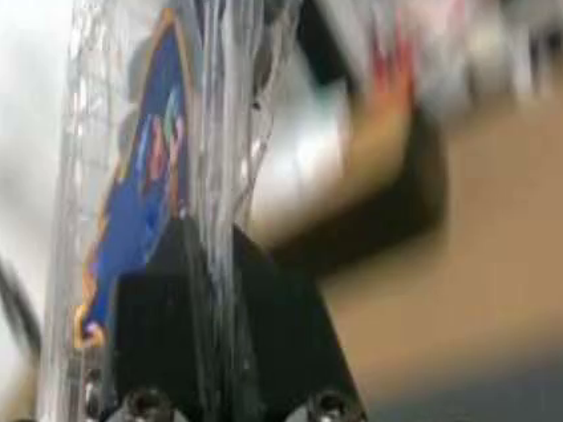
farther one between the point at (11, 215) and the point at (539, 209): the point at (11, 215)
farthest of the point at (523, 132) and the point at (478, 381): the point at (523, 132)
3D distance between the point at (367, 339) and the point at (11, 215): 651 millimeters
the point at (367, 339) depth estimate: 482 millimeters
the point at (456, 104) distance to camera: 603 millimeters
